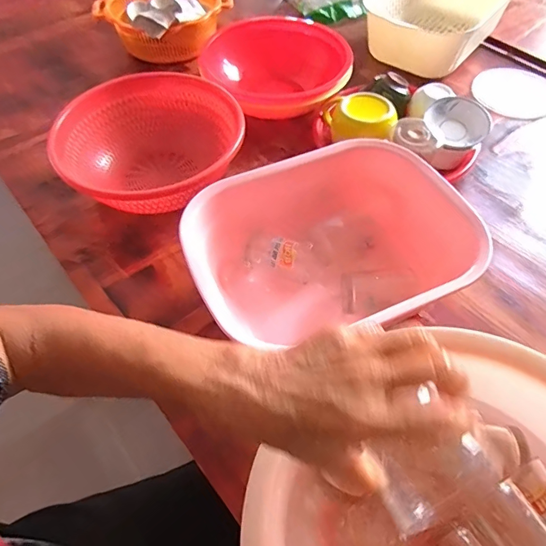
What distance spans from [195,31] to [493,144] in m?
0.570

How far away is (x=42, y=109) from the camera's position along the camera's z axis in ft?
2.595

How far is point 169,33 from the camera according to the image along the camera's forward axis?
2.544 feet

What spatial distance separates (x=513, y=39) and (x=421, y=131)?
1.600 ft

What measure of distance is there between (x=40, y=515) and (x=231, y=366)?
39.9 centimetres

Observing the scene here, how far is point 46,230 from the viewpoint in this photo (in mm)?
609

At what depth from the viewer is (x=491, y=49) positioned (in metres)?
0.855

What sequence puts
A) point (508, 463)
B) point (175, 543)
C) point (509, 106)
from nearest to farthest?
point (508, 463) < point (175, 543) < point (509, 106)

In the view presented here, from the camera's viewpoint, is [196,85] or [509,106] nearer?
[196,85]

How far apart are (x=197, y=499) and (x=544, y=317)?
480 millimetres

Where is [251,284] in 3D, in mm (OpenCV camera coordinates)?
(-29, 15, 569)

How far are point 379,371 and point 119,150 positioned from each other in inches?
23.22

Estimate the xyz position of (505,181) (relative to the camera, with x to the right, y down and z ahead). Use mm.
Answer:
(358, -141, 658)

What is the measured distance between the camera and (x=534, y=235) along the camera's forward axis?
592mm

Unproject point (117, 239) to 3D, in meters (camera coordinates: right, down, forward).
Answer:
(-0.217, -0.047, 0.598)

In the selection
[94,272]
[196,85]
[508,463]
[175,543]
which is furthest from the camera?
[196,85]

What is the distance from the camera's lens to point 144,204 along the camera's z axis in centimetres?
54.9

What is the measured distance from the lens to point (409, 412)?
0.227m

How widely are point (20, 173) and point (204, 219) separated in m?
0.377

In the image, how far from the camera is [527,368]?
37.5 centimetres

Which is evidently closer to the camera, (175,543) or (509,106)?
(175,543)

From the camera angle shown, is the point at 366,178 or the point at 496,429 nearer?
the point at 496,429

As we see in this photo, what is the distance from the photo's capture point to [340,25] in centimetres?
90.0
